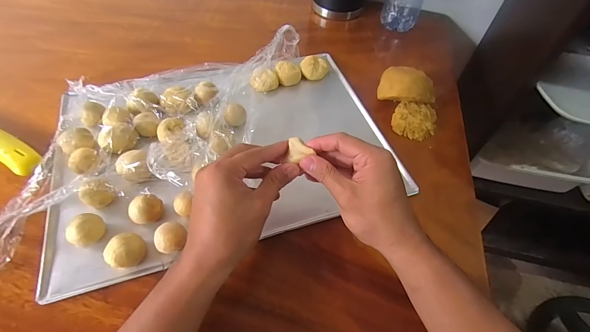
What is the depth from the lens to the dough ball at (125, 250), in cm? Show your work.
Edge pixels: (103, 251), (147, 251)
Physical span parallel to the image plane ≈ 4.7 cm
Apparent span = 147 - 103 = 44 px
Focal length ≈ 300 px
Depth = focal length × physical span / apparent span = 300 × 4.7 / 44 = 32.0 cm
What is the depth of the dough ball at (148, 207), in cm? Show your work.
Edge pixels: (128, 209), (164, 209)
Physical span parallel to the image plane ≈ 4.3 cm
Apparent span = 164 - 128 = 36 px
Depth = focal length × physical span / apparent span = 300 × 4.3 / 36 = 35.8 cm
